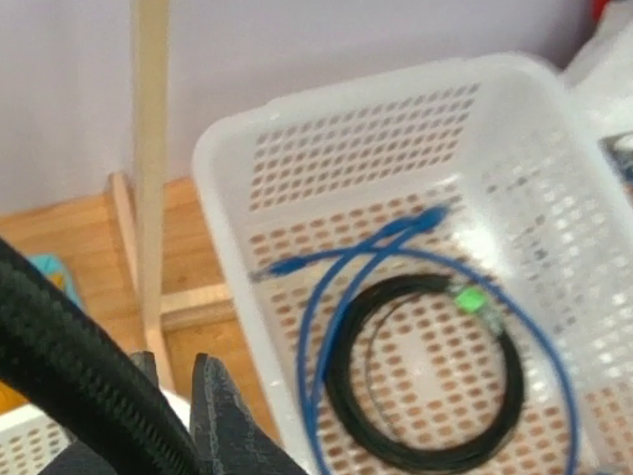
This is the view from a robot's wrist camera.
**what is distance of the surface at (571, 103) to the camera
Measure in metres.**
0.578 m

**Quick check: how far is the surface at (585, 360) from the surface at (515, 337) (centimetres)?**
5.0 cm

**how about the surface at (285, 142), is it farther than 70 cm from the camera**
No

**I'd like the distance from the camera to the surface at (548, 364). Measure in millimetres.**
605 mm

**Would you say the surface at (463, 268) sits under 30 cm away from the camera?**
No

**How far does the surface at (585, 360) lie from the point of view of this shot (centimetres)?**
60.4 cm

